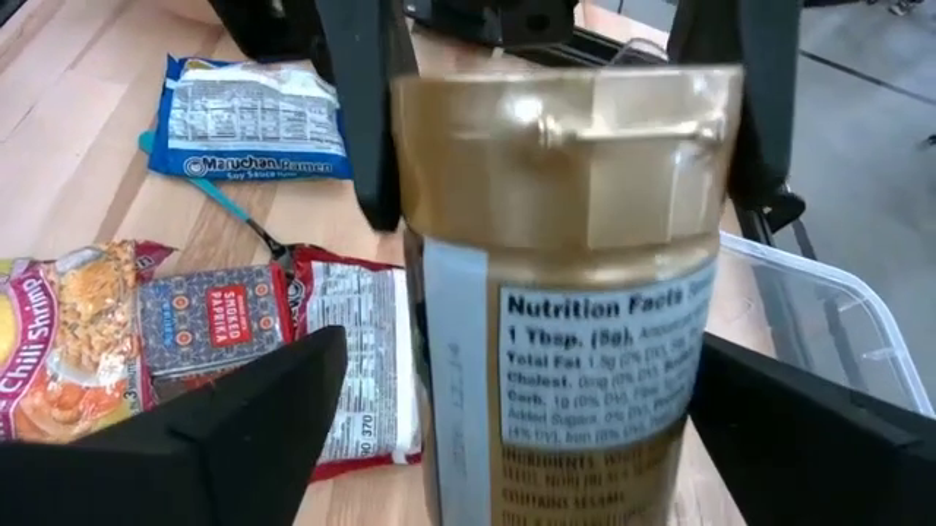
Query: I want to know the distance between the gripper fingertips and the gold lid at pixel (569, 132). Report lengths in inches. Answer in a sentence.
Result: I'd put it at 2.4 inches.
